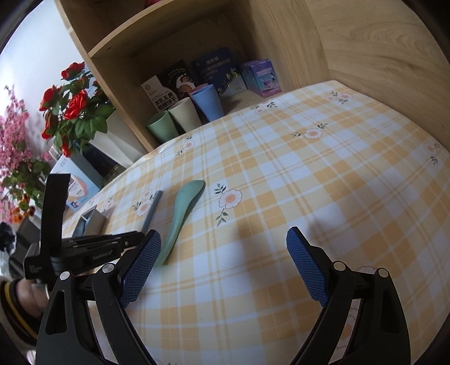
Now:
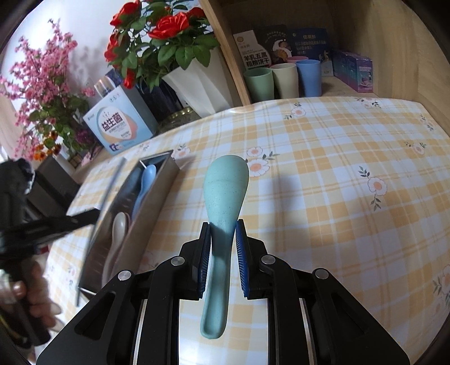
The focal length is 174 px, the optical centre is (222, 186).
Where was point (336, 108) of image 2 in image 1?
[224, 127]
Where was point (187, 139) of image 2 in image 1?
[114, 191]
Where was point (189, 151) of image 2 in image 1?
[114, 201]
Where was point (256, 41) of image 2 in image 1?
[160, 84]
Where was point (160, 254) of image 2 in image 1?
hidden
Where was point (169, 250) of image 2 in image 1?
hidden
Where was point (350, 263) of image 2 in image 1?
[186, 278]
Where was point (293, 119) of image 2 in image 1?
[182, 153]
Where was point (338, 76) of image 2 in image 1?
[249, 88]
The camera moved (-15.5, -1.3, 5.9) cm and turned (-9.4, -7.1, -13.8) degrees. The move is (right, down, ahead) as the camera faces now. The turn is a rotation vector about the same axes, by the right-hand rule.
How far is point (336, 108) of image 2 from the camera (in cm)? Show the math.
In image 1: (224, 127)
Lens distortion: too large to triangulate
Estimated depth ≈ 28.2 cm
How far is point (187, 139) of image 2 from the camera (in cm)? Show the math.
In image 1: (114, 191)
Lens distortion: too large to triangulate
Estimated depth ≈ 38.9 cm
